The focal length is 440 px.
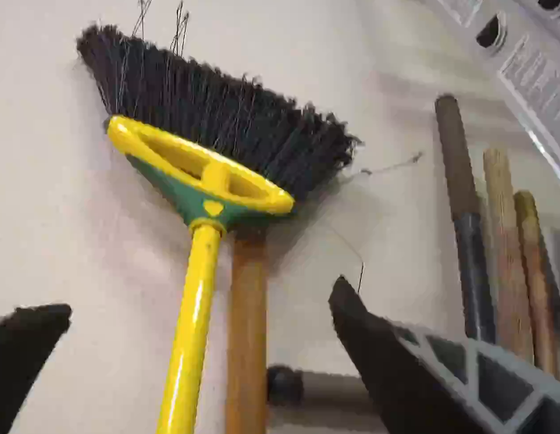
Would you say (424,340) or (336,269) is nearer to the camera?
(424,340)

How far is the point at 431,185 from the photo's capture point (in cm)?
59.8

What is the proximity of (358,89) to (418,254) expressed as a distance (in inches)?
10.40

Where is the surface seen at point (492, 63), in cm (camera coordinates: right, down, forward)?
(21.3, -15.0, 43.2)

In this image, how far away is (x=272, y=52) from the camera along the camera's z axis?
2.080ft

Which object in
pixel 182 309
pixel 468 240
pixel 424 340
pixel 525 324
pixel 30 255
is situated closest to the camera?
pixel 424 340

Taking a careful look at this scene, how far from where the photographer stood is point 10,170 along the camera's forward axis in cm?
41.5

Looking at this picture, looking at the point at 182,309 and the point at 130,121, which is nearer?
the point at 182,309

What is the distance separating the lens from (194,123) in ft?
1.458

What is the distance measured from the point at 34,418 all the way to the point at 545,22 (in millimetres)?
570

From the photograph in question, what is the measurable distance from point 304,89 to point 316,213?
0.200 m

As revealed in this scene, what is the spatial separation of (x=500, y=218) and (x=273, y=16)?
0.442 meters

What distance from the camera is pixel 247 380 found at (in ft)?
1.153

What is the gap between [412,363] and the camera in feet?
0.289

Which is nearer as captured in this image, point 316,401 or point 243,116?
point 316,401

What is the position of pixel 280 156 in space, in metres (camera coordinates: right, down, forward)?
(0.002, -0.063, 0.455)

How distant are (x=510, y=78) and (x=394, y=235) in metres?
0.212

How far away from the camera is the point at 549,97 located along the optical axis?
37.0cm

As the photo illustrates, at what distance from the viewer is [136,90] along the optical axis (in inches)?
17.51

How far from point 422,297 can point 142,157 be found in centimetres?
34.3

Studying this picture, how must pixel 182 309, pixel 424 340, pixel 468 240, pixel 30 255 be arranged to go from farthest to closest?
pixel 468 240
pixel 30 255
pixel 182 309
pixel 424 340

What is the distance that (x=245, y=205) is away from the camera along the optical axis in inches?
15.34

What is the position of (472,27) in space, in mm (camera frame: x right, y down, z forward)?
(209, -200, 461)
